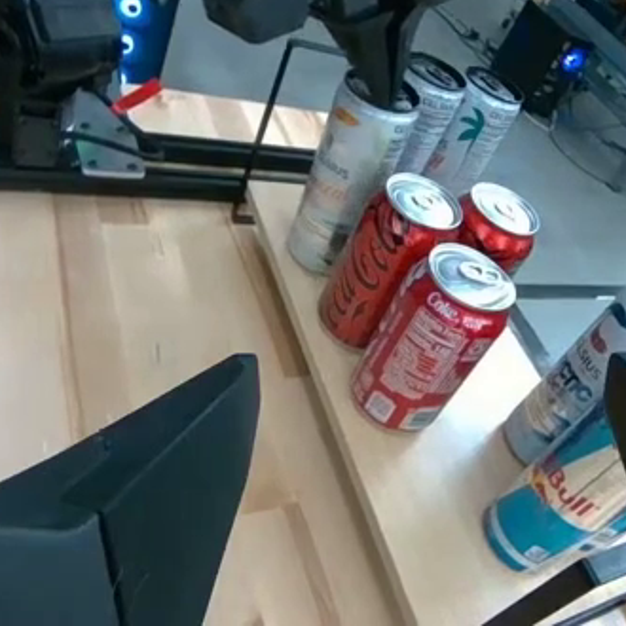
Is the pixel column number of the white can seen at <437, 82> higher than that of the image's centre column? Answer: Yes.
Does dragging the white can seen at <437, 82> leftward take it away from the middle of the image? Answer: No.
